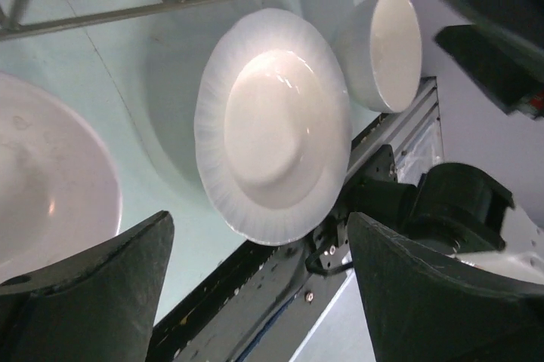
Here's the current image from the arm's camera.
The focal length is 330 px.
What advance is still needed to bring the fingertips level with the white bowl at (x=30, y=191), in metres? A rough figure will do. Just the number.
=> 0.02
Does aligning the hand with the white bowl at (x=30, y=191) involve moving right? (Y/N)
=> N
